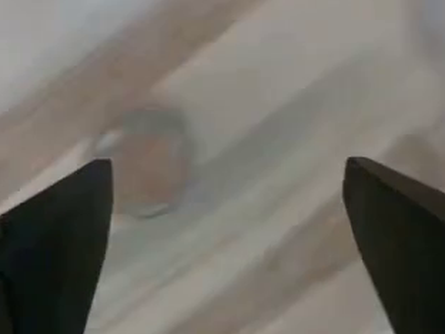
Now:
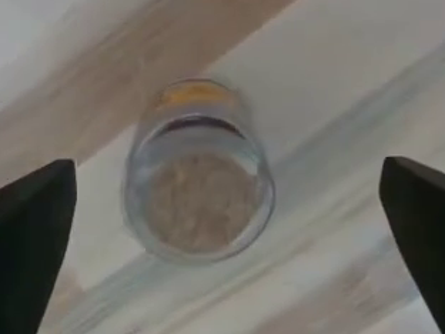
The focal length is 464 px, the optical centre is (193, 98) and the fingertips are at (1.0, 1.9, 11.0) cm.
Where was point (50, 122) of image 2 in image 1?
[26, 134]
